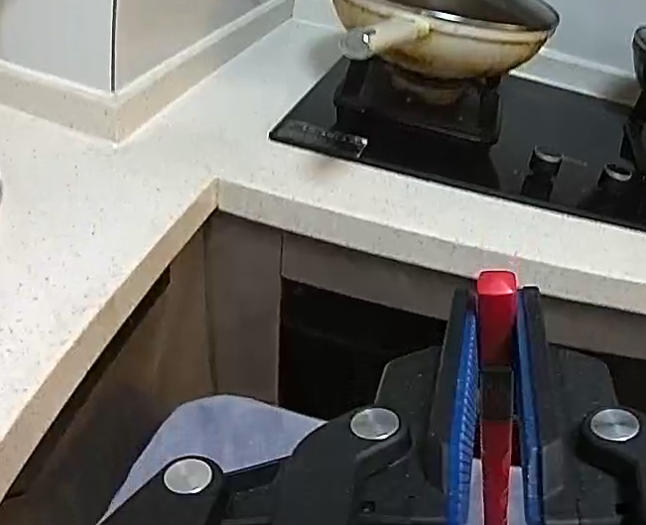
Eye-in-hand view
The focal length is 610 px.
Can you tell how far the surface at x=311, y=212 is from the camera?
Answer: 63.7 cm
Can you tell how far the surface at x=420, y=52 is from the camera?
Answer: 68.1 cm
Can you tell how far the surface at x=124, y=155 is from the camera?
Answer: 65.8 cm
